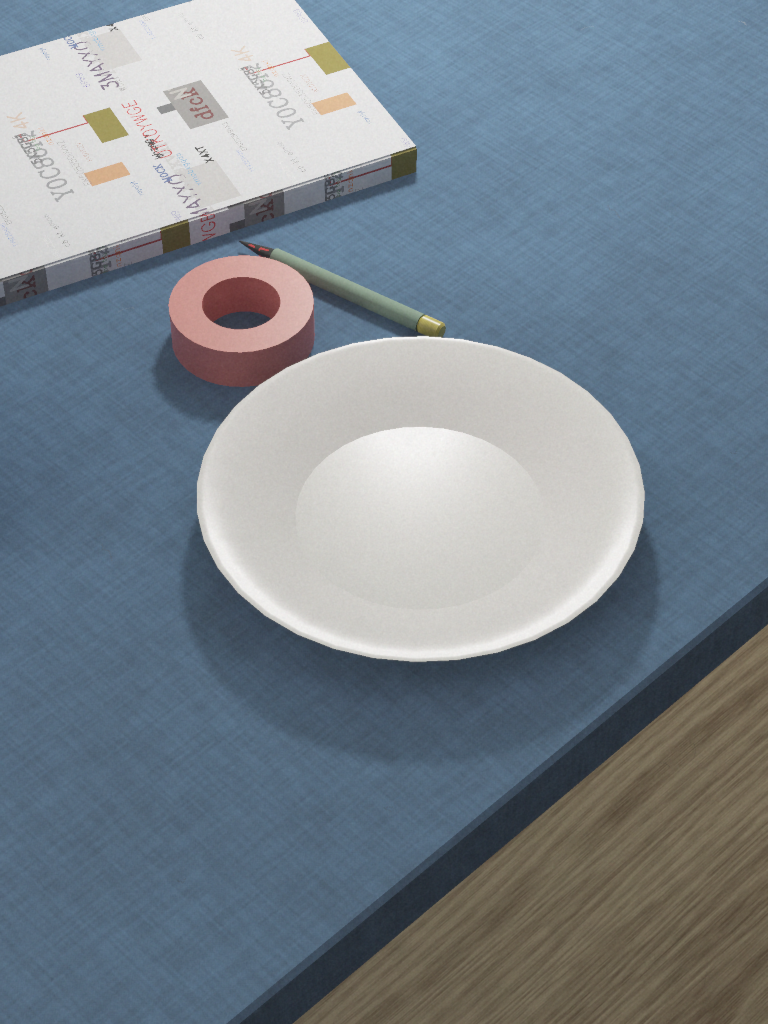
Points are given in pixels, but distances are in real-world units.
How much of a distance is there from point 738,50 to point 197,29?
0.254 meters

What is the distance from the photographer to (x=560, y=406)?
898 mm

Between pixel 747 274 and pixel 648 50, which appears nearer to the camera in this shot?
pixel 747 274

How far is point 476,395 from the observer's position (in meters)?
0.909

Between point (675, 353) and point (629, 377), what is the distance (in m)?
0.024

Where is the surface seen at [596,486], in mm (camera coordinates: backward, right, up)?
(-872, 81, 10)

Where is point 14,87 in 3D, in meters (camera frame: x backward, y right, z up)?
(-1.042, -0.168, 0.193)

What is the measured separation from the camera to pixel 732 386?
927mm

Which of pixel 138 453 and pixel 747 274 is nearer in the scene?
pixel 138 453

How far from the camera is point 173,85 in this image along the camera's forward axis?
3.422ft

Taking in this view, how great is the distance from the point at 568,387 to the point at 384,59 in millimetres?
253

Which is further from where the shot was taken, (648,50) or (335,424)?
(648,50)

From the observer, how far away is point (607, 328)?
951 mm

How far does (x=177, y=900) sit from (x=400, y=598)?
0.487 feet

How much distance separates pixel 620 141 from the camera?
3.400ft

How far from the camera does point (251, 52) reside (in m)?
1.060

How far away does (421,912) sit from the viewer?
78.8 centimetres
